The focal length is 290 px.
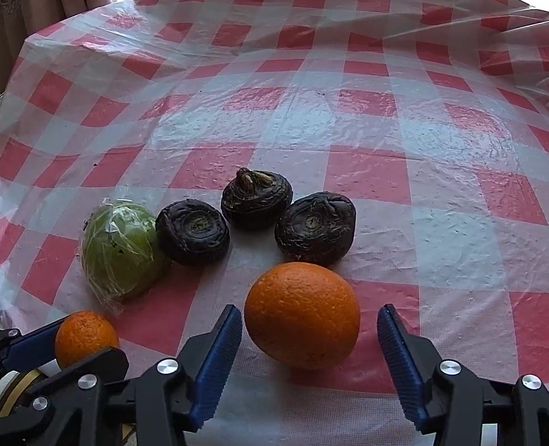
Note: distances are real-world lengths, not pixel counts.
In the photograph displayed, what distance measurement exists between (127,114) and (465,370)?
1.335ft

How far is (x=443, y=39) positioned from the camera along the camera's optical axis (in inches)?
13.73

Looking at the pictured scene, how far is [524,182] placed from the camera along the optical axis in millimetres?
166

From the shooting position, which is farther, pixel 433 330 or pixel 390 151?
pixel 390 151

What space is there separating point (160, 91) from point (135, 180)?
0.205m

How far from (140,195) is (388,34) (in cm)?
44.3

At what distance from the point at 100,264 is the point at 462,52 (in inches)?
21.55

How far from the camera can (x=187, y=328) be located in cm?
13.4

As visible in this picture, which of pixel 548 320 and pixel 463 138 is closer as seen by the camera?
pixel 548 320

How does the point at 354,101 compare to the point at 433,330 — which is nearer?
the point at 433,330

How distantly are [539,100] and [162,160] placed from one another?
510 millimetres

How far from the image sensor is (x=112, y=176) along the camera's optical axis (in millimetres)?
232

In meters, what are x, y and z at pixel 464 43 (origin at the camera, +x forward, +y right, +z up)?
(0.335, 0.304, 0.312)

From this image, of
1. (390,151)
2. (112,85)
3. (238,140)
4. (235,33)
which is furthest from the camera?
(235,33)

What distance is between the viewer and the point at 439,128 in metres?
0.218

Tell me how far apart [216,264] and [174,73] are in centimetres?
36.9

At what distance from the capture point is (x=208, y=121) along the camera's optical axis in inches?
10.33

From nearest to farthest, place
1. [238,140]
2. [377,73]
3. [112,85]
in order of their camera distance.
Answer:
[238,140]
[377,73]
[112,85]

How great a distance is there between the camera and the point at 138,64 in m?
0.364

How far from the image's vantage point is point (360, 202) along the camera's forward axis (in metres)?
0.171

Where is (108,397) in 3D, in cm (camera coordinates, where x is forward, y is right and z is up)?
(6.5, -5.3, -5.1)

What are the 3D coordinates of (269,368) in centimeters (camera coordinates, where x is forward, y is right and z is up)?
(11.6, -0.4, -6.4)

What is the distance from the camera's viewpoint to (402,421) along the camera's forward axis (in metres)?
0.090
